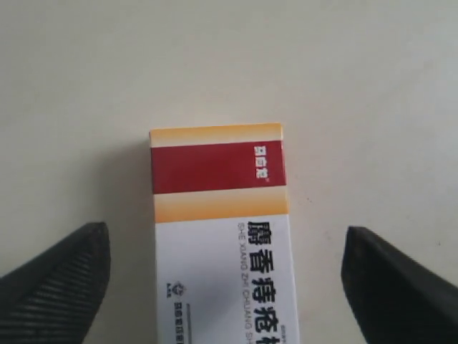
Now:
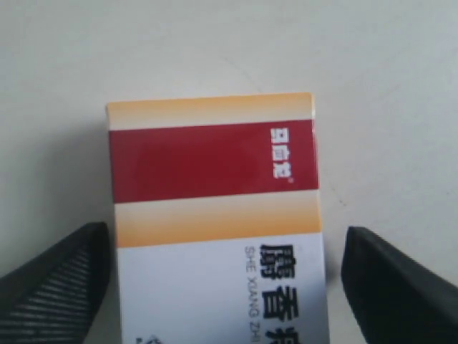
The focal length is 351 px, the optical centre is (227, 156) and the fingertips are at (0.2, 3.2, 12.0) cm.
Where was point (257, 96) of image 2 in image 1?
[245, 125]
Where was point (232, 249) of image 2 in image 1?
[229, 224]
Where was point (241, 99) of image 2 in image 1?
[235, 127]
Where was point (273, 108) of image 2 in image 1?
[255, 133]
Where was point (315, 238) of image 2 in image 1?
[283, 217]
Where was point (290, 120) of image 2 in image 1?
[266, 141]
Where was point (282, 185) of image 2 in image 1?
[261, 182]
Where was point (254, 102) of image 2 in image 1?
[243, 129]
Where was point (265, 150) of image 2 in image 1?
[251, 160]
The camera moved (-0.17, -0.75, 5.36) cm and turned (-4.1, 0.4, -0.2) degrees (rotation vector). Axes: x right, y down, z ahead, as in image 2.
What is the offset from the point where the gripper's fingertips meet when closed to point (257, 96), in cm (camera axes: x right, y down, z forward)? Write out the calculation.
Same point in image 1: (245, 125)
Lens distortion: small
With the camera's turn undone = (245, 125) rotated by (4.1, -0.4, 0.2) degrees = (243, 100)
Disparity in x = 243 − 257 = -14 px
Pixels from centre = 243 − 227 = 16 px
Depth = (focal length × move right − pixels from centre × move ahead) / disparity = (351 × (-0.17) − 16 × 5.36) / (-14) = (-59.67 − 85.76) / (-14) = -145.43 / (-14) = 10.4 cm
Right of the camera = (x − centre x) × depth / focal length = (257 − 227) × 10.4 / 351 = 0.9 cm
Down from the camera = (y − centre y) × depth / focal length = (96 − 156) × 10.4 / 351 = -1.8 cm
From the fingertips = (right, down, depth) − fingertips = (0.9, -1.8, 10.4) − (0.2, 3.2, 12.0) = (0.7, -5.0, -1.6) cm
If I closed now, would that point be between the fingertips? no
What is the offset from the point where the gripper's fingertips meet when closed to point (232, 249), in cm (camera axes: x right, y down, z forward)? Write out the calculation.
Same point in image 1: (229, 224)
Lens distortion: small
With the camera's turn undone = (229, 224) rotated by (4.1, -0.4, 0.2) degrees = (226, 198)
Disparity in y = 198 − 249 = -51 px
Pixels from centre = 198 − 156 = 42 px
Depth = (focal length × move down − pixels from centre × move ahead) / disparity = (351 × (-0.75) − 42 × 5.36) / (-51) = (-263.25 − 225.12) / (-51) = -488.37 / (-51) = 9.6 cm
Right of the camera = (x − centre x) × depth / focal length = (232 − 227) × 9.6 / 351 = 0.1 cm
Down from the camera = (y − centre y) × depth / focal length = (249 − 156) × 9.6 / 351 = 2.5 cm
From the fingertips = (right, down, depth) − fingertips = (0.1, 2.5, 9.6) − (0.2, 3.2, 12.0) = (-0.1, -0.7, -2.4) cm
If I closed now, would that point be between the fingertips? maybe
